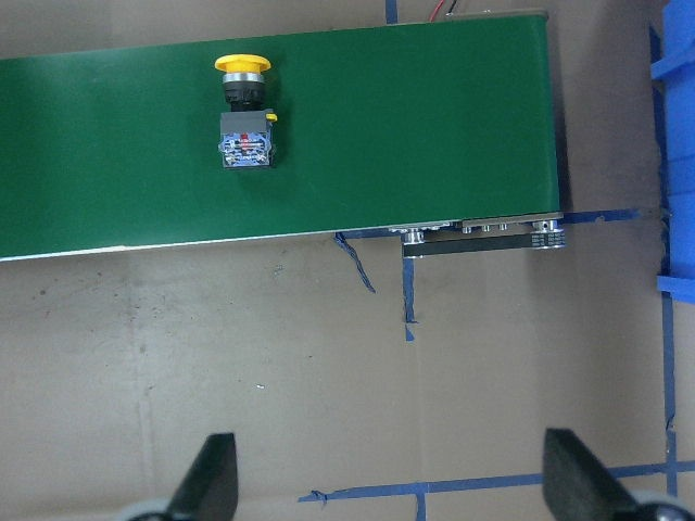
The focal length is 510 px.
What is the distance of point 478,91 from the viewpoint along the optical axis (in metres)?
0.384

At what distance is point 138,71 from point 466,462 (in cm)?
43.4

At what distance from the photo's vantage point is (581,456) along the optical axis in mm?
126

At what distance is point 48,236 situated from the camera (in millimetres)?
381

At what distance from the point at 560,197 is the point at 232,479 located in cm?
40.7

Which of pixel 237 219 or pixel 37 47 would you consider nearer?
pixel 237 219

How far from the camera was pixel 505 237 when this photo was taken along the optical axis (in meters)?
0.392

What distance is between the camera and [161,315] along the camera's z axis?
1.503 ft

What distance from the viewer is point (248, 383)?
0.462 metres

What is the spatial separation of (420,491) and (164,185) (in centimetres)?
35.2

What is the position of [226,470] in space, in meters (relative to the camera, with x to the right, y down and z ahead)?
(-0.033, 0.056, 0.135)

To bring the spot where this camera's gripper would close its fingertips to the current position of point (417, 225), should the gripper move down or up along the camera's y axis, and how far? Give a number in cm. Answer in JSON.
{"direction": "up", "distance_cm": 8.5}

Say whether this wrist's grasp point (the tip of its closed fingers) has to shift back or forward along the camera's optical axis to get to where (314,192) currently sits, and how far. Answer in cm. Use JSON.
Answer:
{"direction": "forward", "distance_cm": 22.3}

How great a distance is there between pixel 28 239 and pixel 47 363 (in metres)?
0.138

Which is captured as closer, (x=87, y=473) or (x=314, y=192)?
(x=314, y=192)

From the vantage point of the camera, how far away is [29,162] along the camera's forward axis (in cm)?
38.0

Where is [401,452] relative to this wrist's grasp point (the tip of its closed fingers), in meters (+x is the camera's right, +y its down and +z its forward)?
(0.036, 0.120, 0.307)

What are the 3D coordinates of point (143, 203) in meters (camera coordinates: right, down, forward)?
(-0.155, -0.043, 0.381)

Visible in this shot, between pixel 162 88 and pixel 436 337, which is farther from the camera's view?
pixel 436 337

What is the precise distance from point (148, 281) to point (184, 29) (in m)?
0.227

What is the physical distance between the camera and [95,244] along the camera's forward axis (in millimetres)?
380

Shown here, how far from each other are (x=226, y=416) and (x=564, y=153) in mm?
390

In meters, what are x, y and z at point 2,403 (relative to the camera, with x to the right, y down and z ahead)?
(-0.318, 0.131, 0.459)

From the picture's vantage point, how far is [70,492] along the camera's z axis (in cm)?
46.4

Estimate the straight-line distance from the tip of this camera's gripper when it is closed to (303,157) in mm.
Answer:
265
